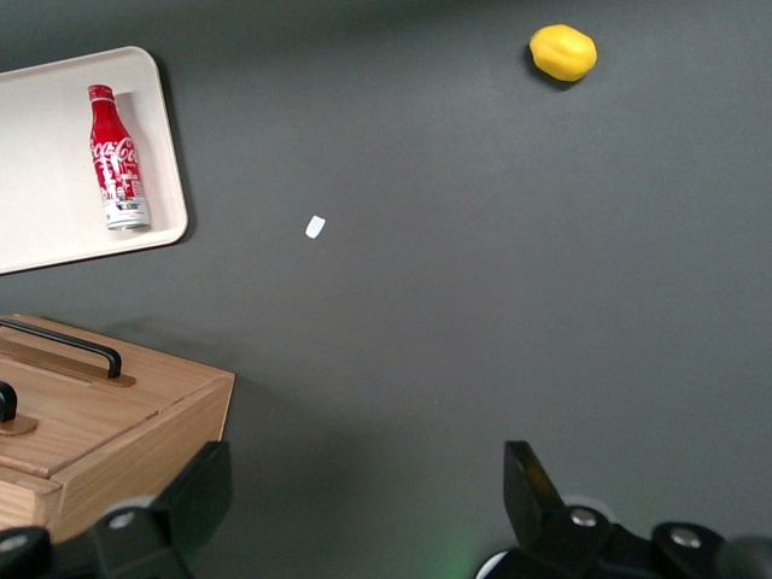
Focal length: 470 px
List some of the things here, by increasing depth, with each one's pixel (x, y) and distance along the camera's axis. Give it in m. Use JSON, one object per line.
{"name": "wooden box", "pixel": [99, 422], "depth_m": 0.428}
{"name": "yellow lemon", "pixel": [562, 52], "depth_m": 0.561}
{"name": "red coca-cola bottle", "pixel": [113, 153], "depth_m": 0.608}
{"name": "small white eraser", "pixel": [315, 226], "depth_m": 0.638}
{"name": "white tray", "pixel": [50, 203], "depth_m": 0.659}

